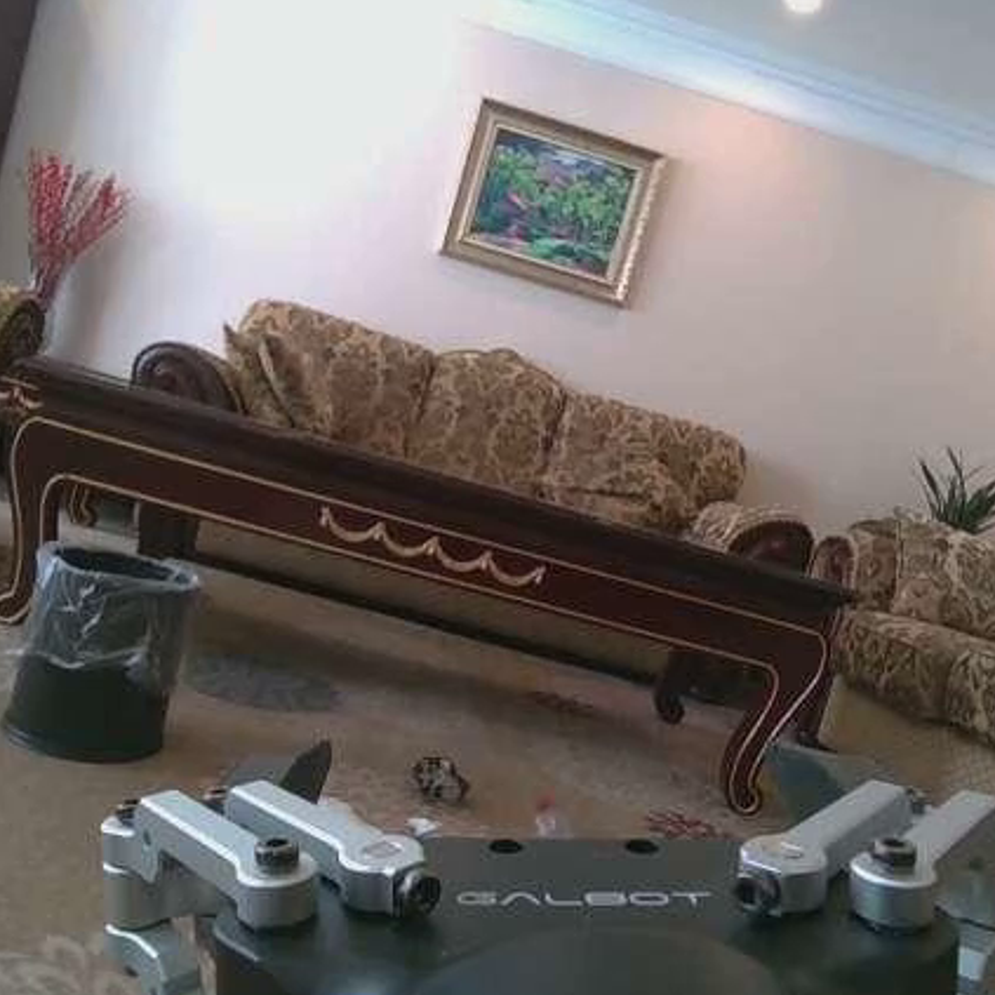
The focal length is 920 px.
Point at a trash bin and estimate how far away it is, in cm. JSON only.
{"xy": [102, 652], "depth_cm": 124.8}
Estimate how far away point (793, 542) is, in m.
2.996
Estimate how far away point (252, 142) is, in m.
3.682
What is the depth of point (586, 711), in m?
2.430
